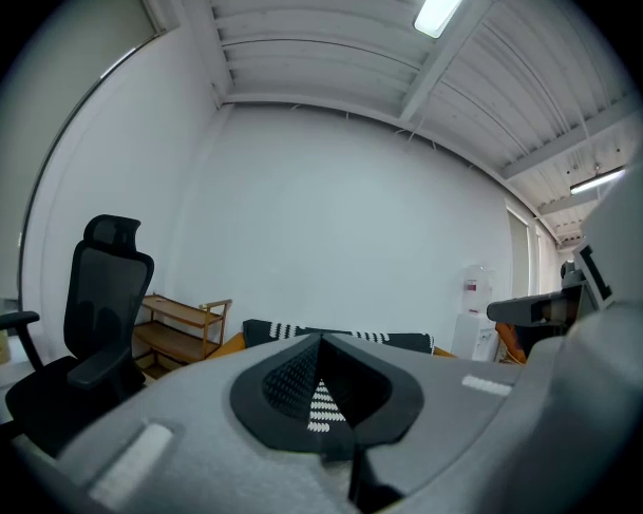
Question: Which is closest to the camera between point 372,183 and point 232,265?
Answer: point 232,265

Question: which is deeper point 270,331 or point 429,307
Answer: point 429,307

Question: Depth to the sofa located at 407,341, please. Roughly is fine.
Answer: roughly 108 cm

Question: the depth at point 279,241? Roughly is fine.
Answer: roughly 117 cm

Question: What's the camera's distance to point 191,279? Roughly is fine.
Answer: roughly 104 cm

